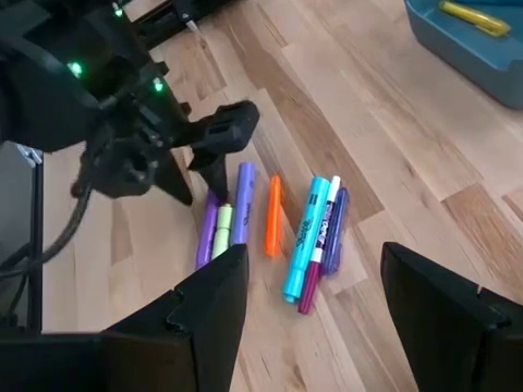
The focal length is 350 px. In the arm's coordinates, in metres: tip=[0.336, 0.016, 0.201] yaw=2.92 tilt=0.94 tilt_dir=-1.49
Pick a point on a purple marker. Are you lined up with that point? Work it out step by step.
Purple marker: at (246, 170)
Spot straight below the gripper: (401, 343)
Offset right in the image ≈ -0.133 m
Offset up in the image ≈ 0.182 m
Image right, in the arm's axes = (cos(yaw), sin(yaw)) = (cos(2.92), sin(2.92)) = (-0.976, 0.220)
Image up, in the arm's axes = (-sin(yaw), cos(yaw)) = (-0.220, -0.976)
Move = offset right × image right + offset up × image up = -0.133 × (-0.976, 0.220) + 0.182 × (-0.220, -0.976) = (0.090, -0.207) m
New position = tip + move = (0.336, 0.016) + (0.090, -0.207) = (0.426, -0.191) m
Length of the move = √(0.090² + (-0.207)²) = 0.226 m
Lined up (within 0.02 m)? 0.226 ≥ 0.02, so no
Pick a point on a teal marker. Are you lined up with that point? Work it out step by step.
Teal marker: at (306, 234)
Spot straight below the gripper: (401, 343)
Offset right in the image ≈ -0.068 m
Offset up in the image ≈ 0.096 m
Image right, in the arm's axes = (cos(yaw), sin(yaw)) = (cos(2.92), sin(2.92)) = (-0.976, 0.220)
Image up, in the arm's axes = (-sin(yaw), cos(yaw)) = (-0.220, -0.976)
Move = offset right × image right + offset up × image up = -0.068 × (-0.976, 0.220) + 0.096 × (-0.220, -0.976) = (0.045, -0.109) m
New position = tip + move = (0.336, 0.016) + (0.045, -0.109) = (0.381, -0.093) m
Length of the move = √(0.045² + (-0.109)²) = 0.118 m
Lined up (within 0.02 m)? 0.118 ≥ 0.02, so no
